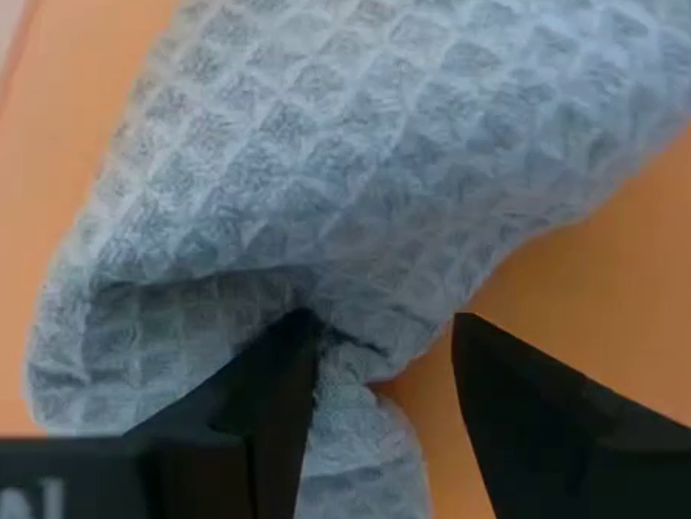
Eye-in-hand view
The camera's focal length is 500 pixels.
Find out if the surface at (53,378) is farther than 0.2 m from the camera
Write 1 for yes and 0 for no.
0
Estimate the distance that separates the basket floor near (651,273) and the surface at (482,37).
about 0.073 m
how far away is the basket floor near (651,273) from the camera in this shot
about 0.113 m
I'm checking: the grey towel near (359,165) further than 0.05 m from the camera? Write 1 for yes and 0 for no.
1
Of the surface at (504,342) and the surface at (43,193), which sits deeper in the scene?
the surface at (43,193)
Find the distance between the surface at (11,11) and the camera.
about 0.122 m
